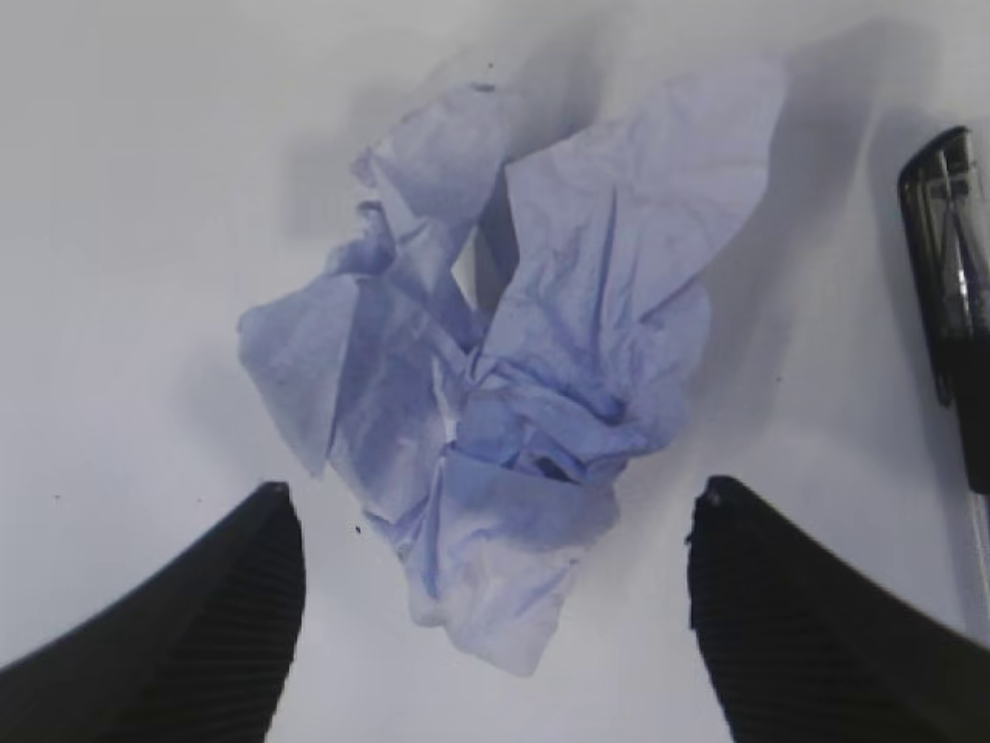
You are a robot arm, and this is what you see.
Q: Specify the displacement of the fingertips to the crumpled bluish waste paper at (512, 389), resolved along the gripper's left-right, up-down and forward-back axes. Answer in millimeters.
A: 4 to the right, 10 up, 20 forward
